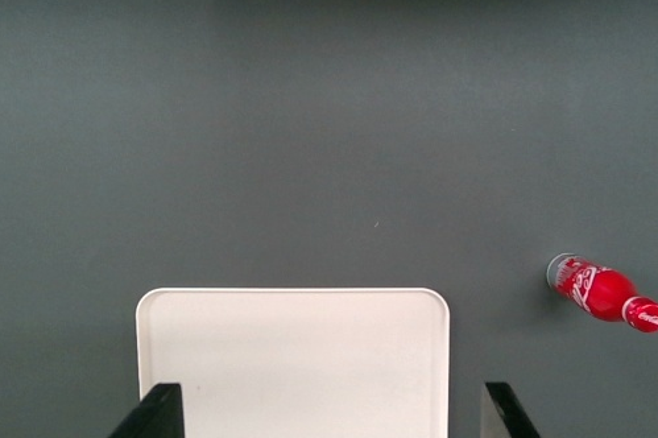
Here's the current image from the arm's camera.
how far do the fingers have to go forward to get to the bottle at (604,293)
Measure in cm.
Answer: 32.2 cm
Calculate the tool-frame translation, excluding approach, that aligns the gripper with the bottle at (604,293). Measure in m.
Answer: right by 0.241 m, down by 0.061 m
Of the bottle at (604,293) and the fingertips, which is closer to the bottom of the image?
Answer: the fingertips
